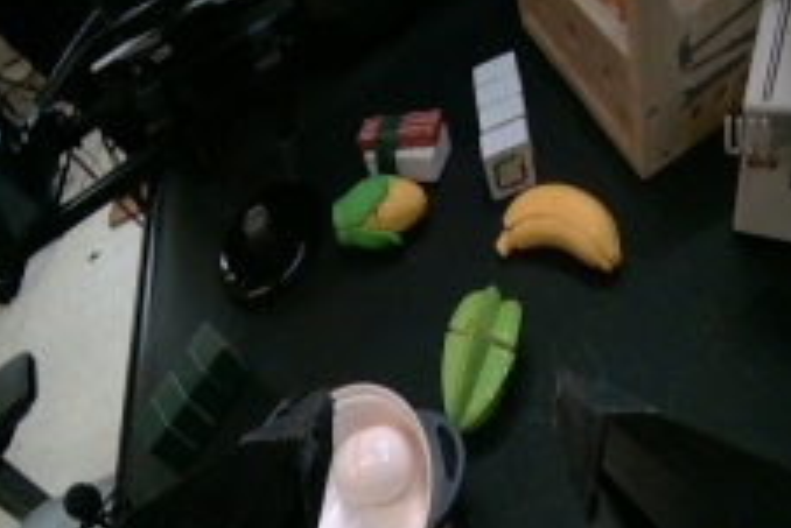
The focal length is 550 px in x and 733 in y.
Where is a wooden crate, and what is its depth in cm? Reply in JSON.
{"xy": [666, 8], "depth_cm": 31.2}
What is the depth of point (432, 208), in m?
0.449
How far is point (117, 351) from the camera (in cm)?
164.4
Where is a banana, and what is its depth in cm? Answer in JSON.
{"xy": [554, 225], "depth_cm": 36.7}
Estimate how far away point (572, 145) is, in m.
0.422
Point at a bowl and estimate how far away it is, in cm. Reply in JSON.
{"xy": [376, 526], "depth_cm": 34.1}
